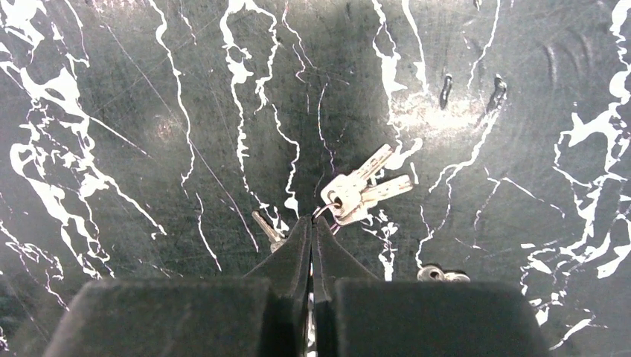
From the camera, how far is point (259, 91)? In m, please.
0.145m

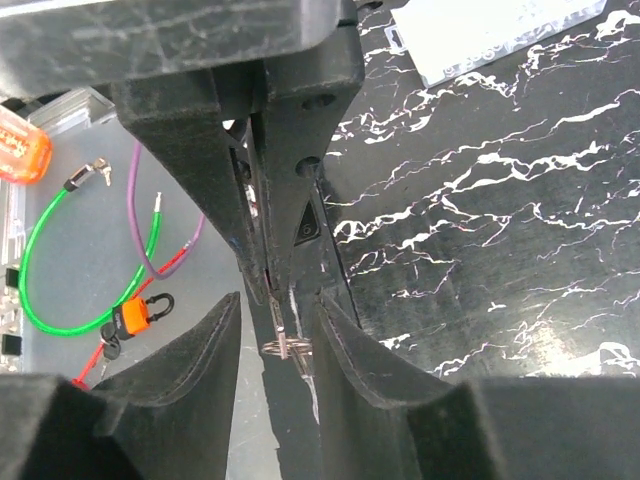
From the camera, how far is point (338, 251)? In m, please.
0.504m

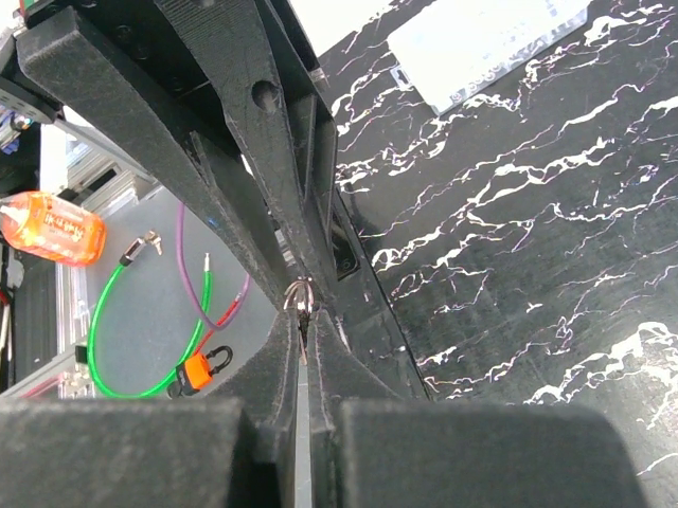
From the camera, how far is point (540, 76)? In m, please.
0.549m

